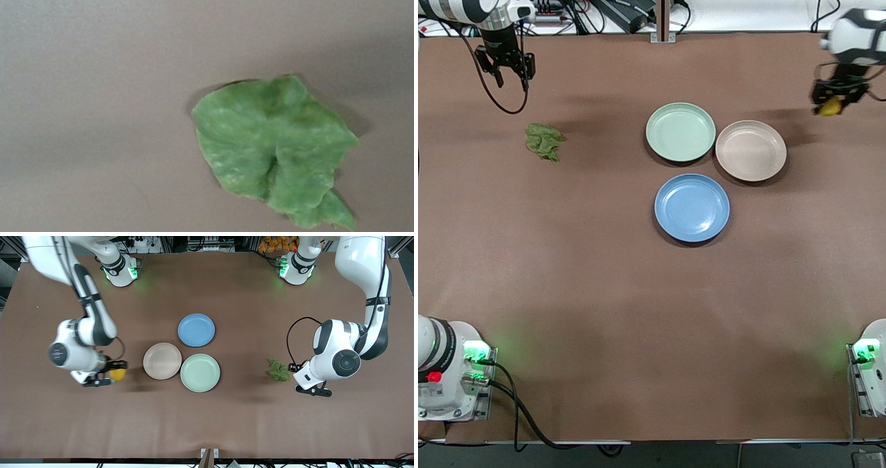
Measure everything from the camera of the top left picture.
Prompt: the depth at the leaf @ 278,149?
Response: The leaf @ 278,149 sits about 30.9 centimetres away.

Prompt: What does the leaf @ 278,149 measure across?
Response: Somewhere near 10.1 centimetres.

